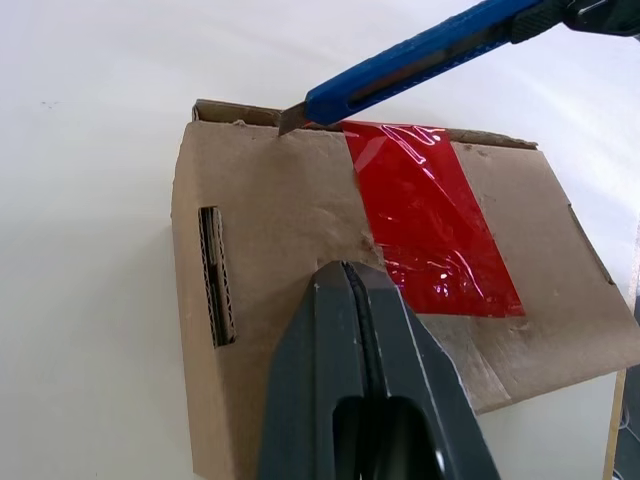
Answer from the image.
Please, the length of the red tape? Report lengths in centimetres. 6.6 cm.
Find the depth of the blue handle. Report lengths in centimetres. 10.2 cm.
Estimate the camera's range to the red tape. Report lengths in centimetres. 11.8 cm.
